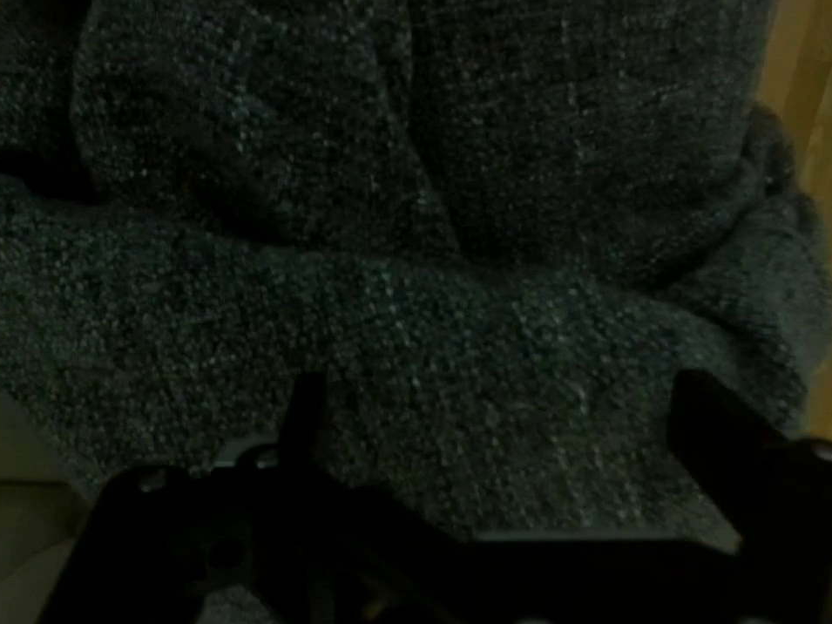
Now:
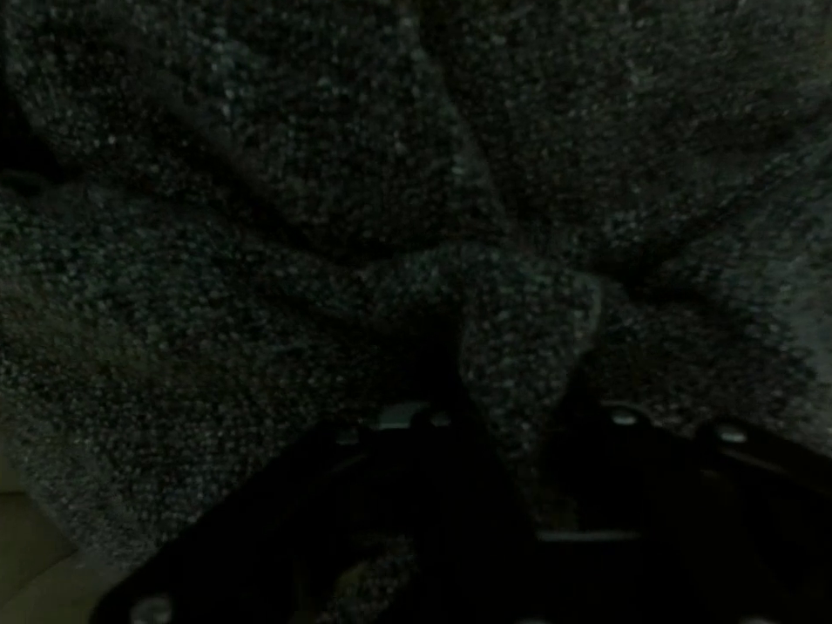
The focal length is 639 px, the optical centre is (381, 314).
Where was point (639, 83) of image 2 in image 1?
[584, 156]
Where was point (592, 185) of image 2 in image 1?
[546, 232]
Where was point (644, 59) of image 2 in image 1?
[588, 139]
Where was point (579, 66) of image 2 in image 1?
[538, 143]
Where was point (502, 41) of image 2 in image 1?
[480, 122]
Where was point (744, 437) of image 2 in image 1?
on the gripper
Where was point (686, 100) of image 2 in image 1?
[621, 169]
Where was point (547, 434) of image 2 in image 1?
moved
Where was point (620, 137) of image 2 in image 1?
[569, 196]
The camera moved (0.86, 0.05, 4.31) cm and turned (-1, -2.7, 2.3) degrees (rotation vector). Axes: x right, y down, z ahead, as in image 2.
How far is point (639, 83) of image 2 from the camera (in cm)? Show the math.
Same point in image 1: (584, 156)
Lens distortion: small
Corrected for the turn = (584, 156) rotated by (1, 2.7, -2.3) degrees = (612, 133)
Parallax in y = 133 − 83 = 50 px
Pixels from centre = 133 − 314 = -181 px
Depth = (focal length × move down − pixels from centre × move ahead) ÷ parallax = (639 × 0.05 − (-181) × 4.31) ÷ 50 = (31.95 − (-780.11)) ÷ 50 = 812.06 ÷ 50 = 16.2 cm
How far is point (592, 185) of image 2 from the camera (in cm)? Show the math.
Same point in image 1: (546, 232)
Lens distortion: small
Corrected for the turn = (546, 232) rotated by (1, 2.7, -2.3) degrees = (575, 212)
Parallax in y = 212 − 185 = 27 px
Pixels from centre = 212 − 314 = -102 px
Depth = (focal length × move down − pixels from centre × move ahead) ÷ parallax = (639 × 0.05 − (-102) × 4.31) ÷ 27 = (31.95 − (-439.62)) ÷ 27 = 471.57 ÷ 27 = 17.5 cm
